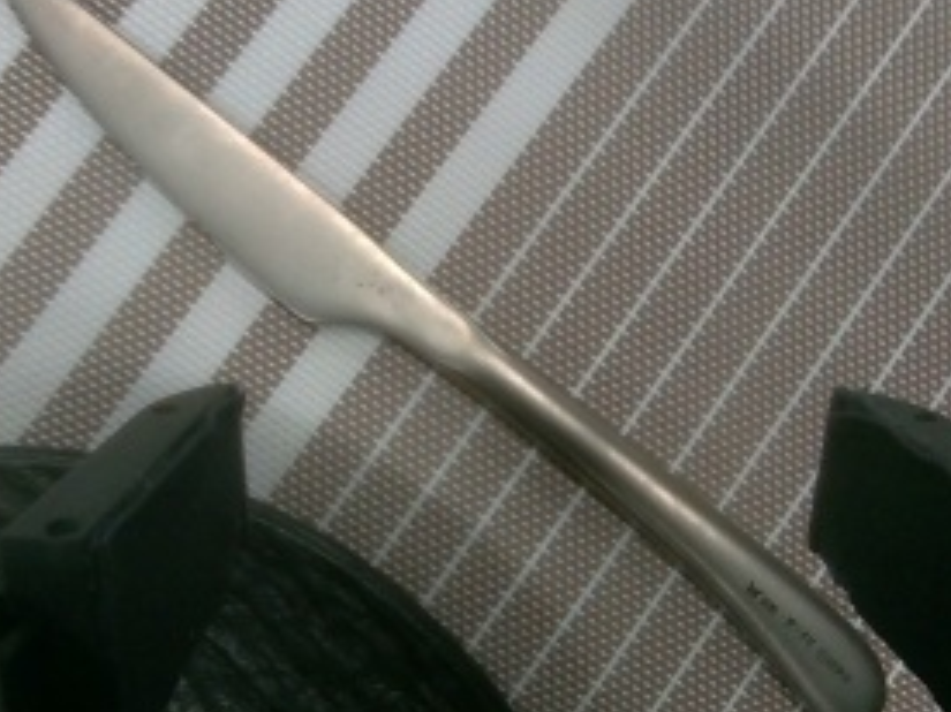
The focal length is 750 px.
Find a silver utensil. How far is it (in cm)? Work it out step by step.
Position in the image: (295, 243)
Endpoints: (28, 34), (879, 701)
Span in the image = √((879 − 28)² + (701 − 34)²) = 1081 px
Real span ≈ 21.8 cm
Depth = focal length × real span / span in the image = 750 × 21.8 / 1081 = 15.1 cm
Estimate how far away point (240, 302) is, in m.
0.151
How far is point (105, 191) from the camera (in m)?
0.149
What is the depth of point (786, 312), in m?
0.160
